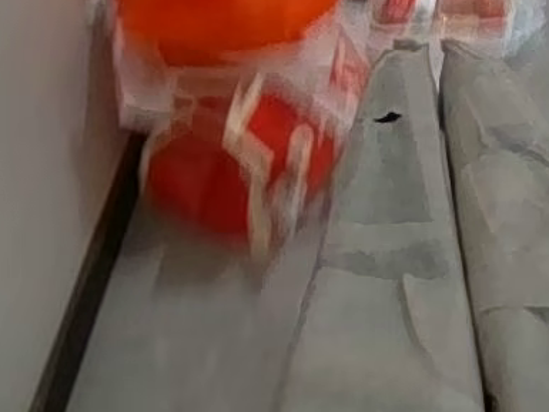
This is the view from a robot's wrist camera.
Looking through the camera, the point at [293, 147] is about 80.5 cm away.
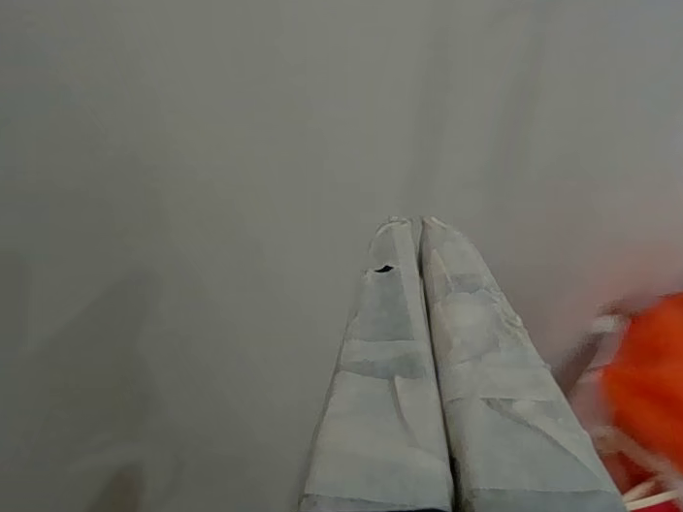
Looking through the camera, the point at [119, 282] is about 36.4 cm away.
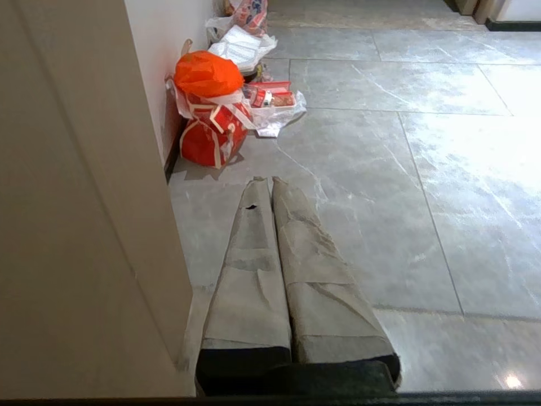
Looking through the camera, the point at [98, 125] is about 29.0 cm away.
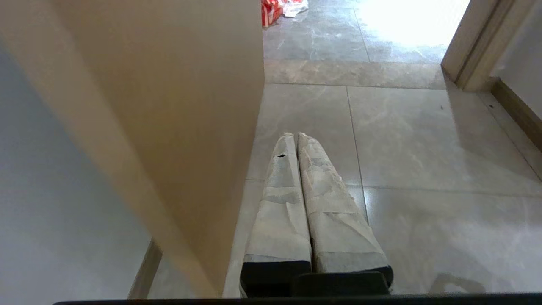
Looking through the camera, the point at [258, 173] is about 98.8 cm away.
